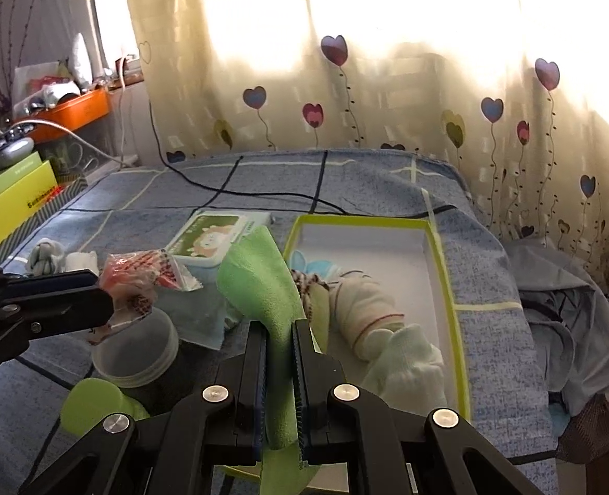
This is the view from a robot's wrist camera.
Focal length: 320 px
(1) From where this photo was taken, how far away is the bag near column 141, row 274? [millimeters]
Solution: About 140 millimeters
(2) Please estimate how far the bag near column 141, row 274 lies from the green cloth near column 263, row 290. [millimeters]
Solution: About 65 millimeters
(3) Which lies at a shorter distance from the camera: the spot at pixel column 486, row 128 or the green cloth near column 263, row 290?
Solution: The green cloth near column 263, row 290
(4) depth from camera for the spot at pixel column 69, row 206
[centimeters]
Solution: About 52.8 centimeters
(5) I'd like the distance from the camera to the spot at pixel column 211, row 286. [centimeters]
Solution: About 25.0 centimeters
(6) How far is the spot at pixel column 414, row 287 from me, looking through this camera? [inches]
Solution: About 12.3 inches
